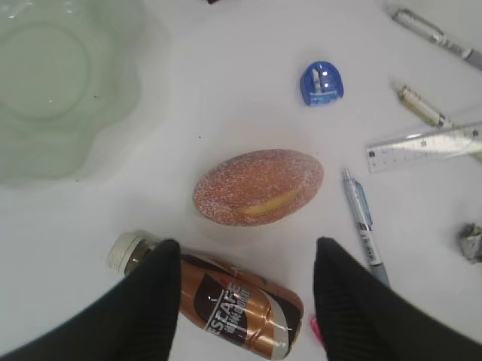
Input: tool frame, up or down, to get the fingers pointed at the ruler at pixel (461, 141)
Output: Down.
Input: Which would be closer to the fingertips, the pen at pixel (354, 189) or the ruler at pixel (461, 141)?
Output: The pen.
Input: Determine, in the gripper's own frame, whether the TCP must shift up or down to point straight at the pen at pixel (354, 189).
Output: Down.
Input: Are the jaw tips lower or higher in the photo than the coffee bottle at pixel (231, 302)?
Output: Higher.
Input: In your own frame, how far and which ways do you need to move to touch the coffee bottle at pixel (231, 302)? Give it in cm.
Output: Left by 1.1 centimeters, down by 13.0 centimeters, forward by 13.2 centimeters.
